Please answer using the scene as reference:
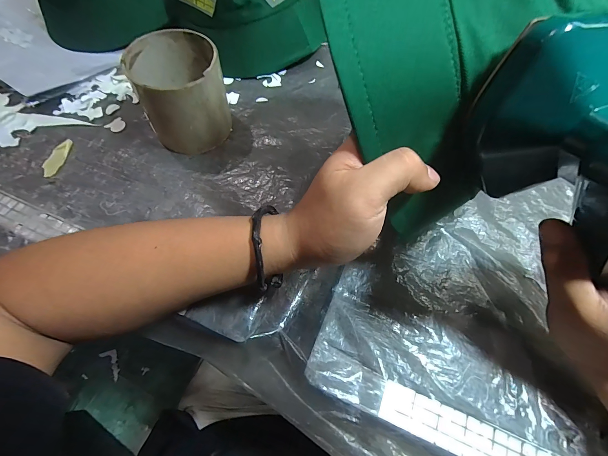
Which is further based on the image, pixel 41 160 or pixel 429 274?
pixel 41 160

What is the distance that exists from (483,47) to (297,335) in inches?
9.04

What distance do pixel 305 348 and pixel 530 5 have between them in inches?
9.87

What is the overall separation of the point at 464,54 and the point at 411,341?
0.21 meters

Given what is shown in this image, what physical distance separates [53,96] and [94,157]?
4.27 inches

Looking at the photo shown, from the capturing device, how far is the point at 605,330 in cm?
16.3

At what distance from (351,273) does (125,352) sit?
1.04 meters

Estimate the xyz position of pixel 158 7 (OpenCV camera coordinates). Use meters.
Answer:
(-0.216, -0.327, 0.426)

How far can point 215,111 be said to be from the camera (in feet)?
0.98

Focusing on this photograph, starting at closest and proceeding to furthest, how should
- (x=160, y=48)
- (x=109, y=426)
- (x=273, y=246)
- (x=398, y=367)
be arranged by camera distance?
(x=273, y=246) → (x=398, y=367) → (x=160, y=48) → (x=109, y=426)

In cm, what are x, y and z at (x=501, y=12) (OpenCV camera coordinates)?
(9.2, -10.0, 13.3)

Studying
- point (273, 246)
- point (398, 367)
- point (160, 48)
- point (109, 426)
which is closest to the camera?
point (273, 246)

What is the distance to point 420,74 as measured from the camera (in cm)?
14.1

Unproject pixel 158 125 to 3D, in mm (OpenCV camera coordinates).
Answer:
(-150, -106, 296)

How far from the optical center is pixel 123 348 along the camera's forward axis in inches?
40.59

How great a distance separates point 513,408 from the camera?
21.9cm

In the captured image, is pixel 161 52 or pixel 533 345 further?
pixel 161 52

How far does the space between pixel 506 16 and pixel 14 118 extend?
49.3 cm

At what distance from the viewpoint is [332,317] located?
0.817 ft

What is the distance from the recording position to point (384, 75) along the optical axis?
0.464 ft

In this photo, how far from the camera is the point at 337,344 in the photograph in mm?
238

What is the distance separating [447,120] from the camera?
153mm

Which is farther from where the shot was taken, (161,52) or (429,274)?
(161,52)
